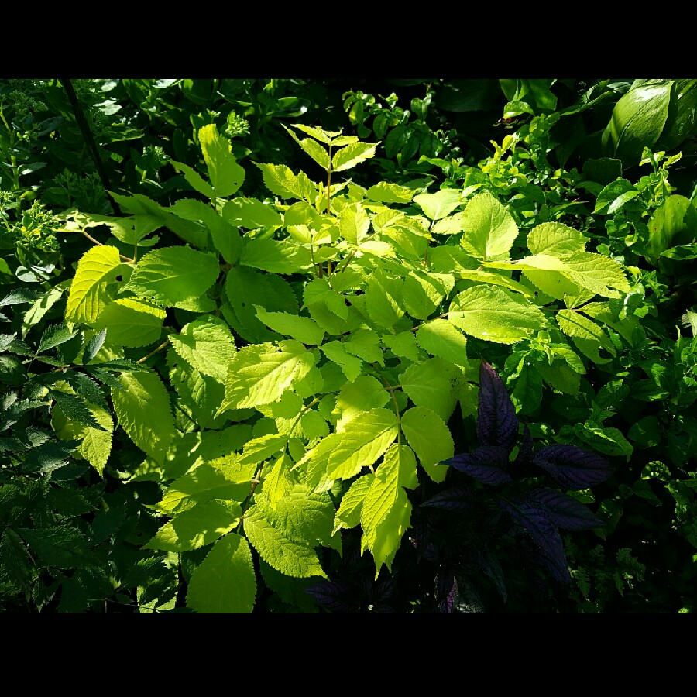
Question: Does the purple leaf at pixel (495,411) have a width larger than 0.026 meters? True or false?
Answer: true

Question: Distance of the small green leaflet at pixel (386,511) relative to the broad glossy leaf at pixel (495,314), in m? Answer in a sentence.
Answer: I'd say 0.229 meters.

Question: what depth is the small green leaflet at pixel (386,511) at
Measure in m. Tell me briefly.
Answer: Close to 0.809 meters.

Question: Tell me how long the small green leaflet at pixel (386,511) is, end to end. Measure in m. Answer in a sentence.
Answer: I'd say 0.127 meters.

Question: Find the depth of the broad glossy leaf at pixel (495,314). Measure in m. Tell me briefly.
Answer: Maybe 0.869 meters.

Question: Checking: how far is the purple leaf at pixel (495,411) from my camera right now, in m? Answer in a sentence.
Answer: That's 0.878 meters.

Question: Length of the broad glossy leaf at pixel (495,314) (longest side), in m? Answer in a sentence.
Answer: It's 0.099 meters long.

